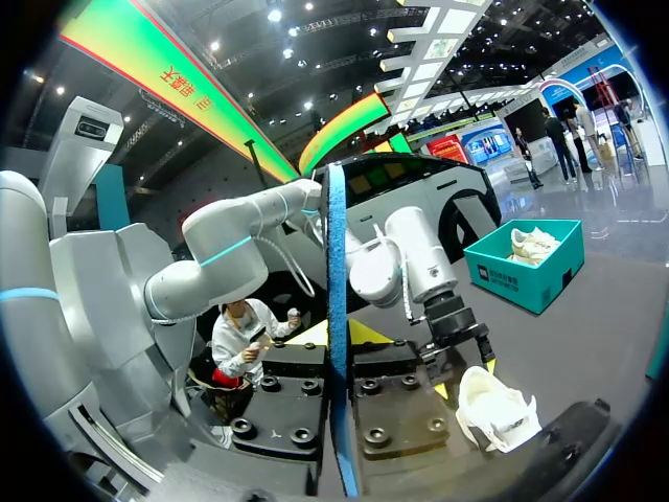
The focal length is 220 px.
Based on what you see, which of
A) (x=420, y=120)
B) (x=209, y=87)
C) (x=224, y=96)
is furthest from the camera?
(x=420, y=120)

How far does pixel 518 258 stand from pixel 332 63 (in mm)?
5940

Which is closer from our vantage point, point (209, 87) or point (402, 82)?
point (209, 87)

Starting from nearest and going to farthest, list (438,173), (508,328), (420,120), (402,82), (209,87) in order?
1. (508,328)
2. (438,173)
3. (209,87)
4. (402,82)
5. (420,120)

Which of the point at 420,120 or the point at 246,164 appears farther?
the point at 420,120

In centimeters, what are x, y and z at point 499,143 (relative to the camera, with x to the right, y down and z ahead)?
(514.9, -312.6, 528.3)

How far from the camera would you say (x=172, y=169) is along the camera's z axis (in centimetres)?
515.5

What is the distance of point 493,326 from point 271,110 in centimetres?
661.9

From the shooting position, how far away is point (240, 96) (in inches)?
168.05

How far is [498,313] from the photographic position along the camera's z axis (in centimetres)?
49.1

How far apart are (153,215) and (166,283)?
7505mm

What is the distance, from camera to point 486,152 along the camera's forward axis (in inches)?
218.00

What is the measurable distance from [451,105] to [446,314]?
8352 millimetres

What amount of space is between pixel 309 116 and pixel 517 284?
694.7cm

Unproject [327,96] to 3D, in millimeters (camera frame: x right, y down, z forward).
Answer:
(-348, -4233, 5541)

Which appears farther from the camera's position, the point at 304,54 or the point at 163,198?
the point at 163,198

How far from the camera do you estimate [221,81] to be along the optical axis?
357.2cm

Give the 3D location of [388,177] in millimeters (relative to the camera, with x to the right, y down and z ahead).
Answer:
(627, -817, 2731)

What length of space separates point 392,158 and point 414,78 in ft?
16.251

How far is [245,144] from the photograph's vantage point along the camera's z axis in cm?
555.3

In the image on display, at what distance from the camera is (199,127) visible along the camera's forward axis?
4404 mm

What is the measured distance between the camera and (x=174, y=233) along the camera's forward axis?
5.368 m

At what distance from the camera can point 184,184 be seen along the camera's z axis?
216.79 inches
